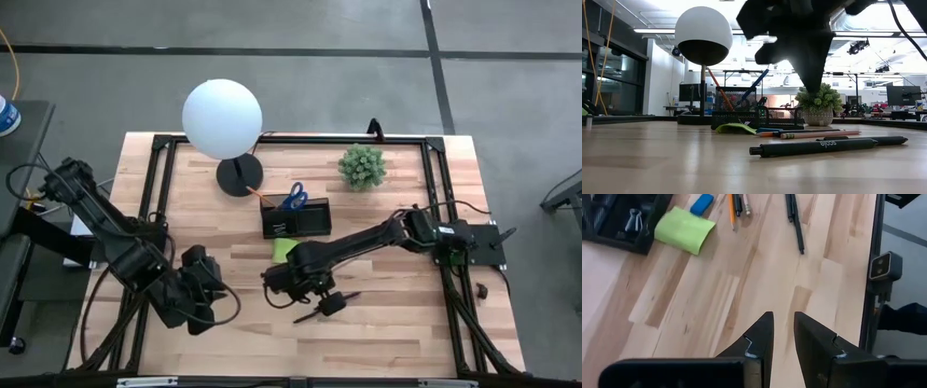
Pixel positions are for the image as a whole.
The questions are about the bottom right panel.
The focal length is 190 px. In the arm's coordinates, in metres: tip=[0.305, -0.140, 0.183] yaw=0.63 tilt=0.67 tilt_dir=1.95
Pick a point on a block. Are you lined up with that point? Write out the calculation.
Block: pixel (701, 203)
Spot straight below the gripper: (752, 337)
Offset right in the picture ≈ -0.098 m
Offset up in the picture ≈ 0.227 m
Picture right, in the arm's axes = (cos(yaw), sin(yaw)) = (cos(0.63), sin(0.63)) = (0.808, 0.589)
Picture up, in the arm's axes = (-sin(yaw), cos(yaw)) = (-0.589, 0.808)
Move = offset right × picture right + offset up × picture up = -0.098 × (0.808, 0.589) + 0.227 × (-0.589, 0.808) = (-0.213, 0.126) m
New position = tip + move = (0.305, -0.140) + (-0.213, 0.126) = (0.092, -0.014) m
Length of the move = √((-0.213)² + 0.126²) = 0.247 m
Lined up (within 0.02 m)? 0.247 ≥ 0.02, so no
